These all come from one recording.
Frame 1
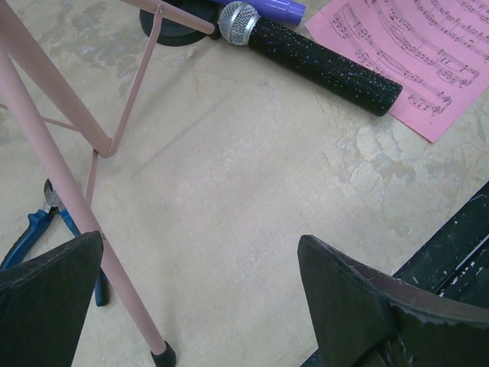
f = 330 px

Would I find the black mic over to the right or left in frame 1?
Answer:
right
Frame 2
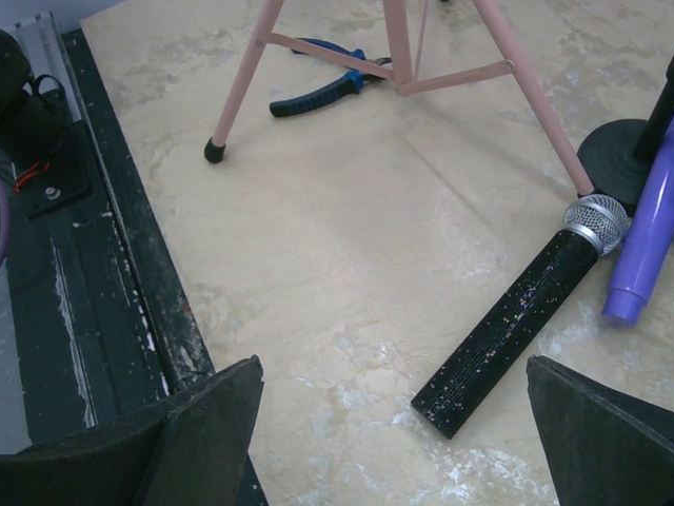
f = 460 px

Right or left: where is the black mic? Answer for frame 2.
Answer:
right
